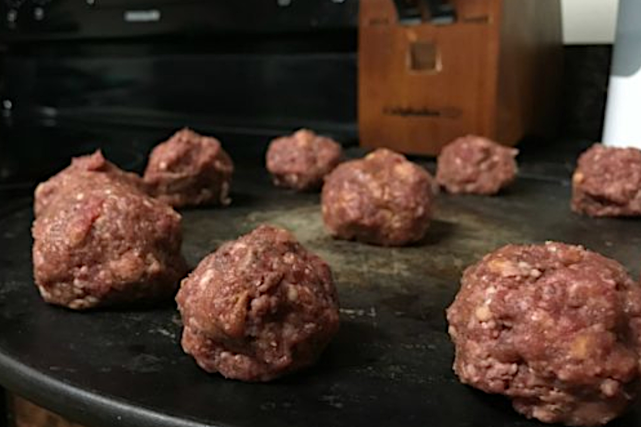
(1) Compared to 2 centimetres, is the raw meatball located at x=258, y=307 wider? (yes/no)
Solution: yes
